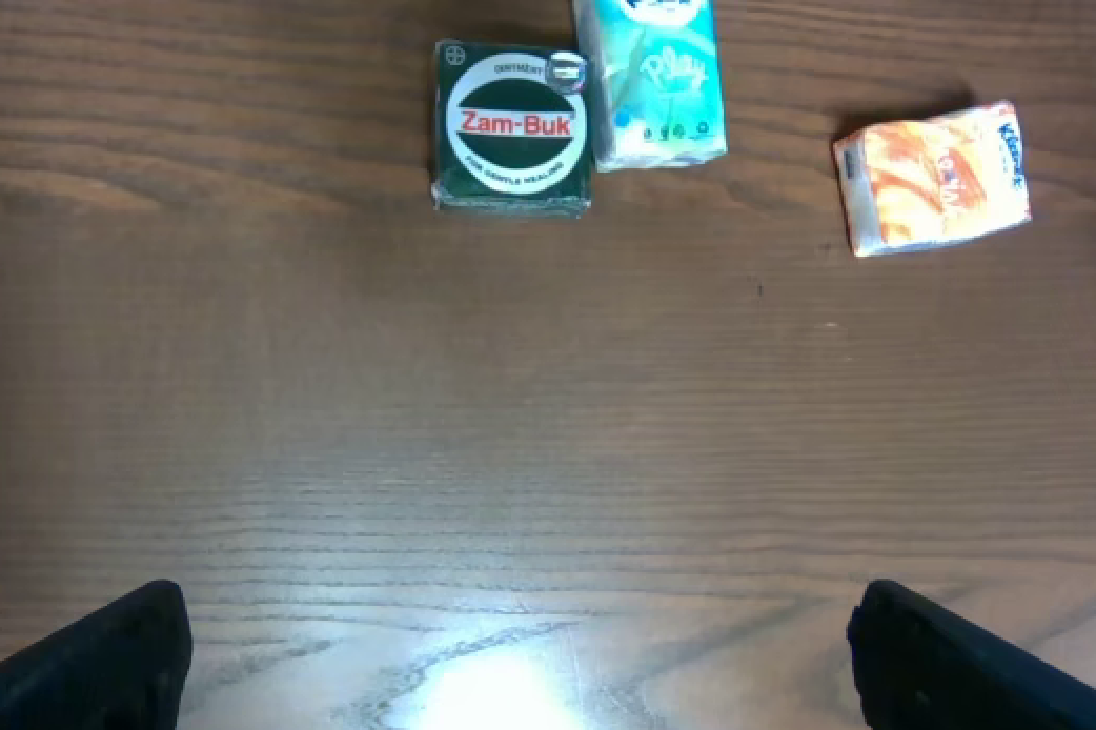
<question>With the origin at the teal packet at column 648, row 38 and x increasing to the right in the image, is the orange tissue packet at column 928, row 171's x coordinate positive or negative?
A. negative
B. positive</question>
<answer>B</answer>
<question>Starting at the teal packet at column 648, row 38 in the picture, which horizontal direction leads away from the orange tissue packet at column 928, row 171, left or right?
A. right
B. left</question>
<answer>B</answer>
<question>Scanning the photo from top to bottom, which of the teal packet at column 648, row 38 or the orange tissue packet at column 928, row 171 would you reach last?
A. the orange tissue packet
B. the teal packet</question>
<answer>A</answer>
